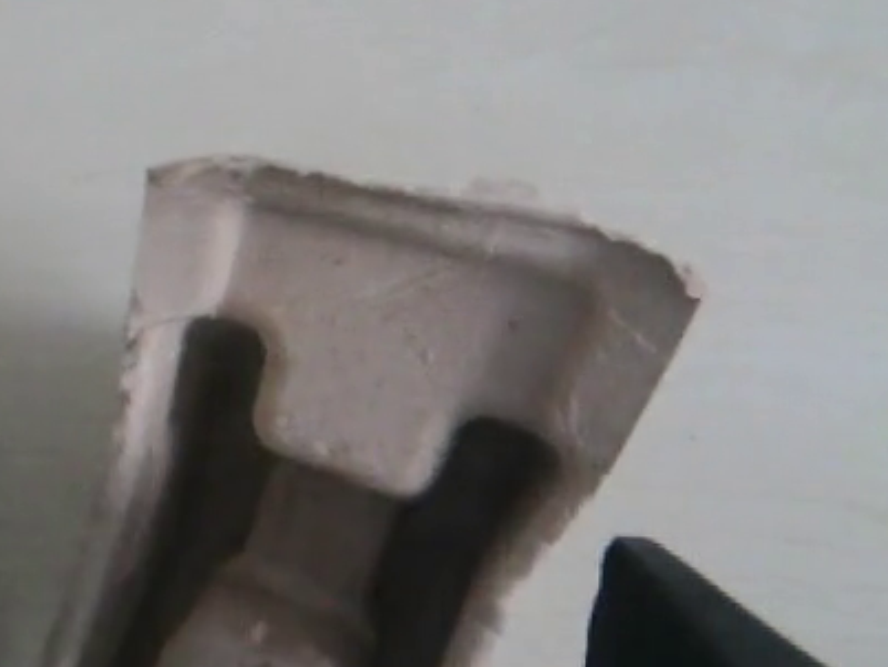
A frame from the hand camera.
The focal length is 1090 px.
How far does the hand need to go straight ahead to be even with the tray located at [358, 509]? approximately 2.6 cm
How far should the hand move laterally to line up with the tray located at [358, 509]? right by 1.0 cm
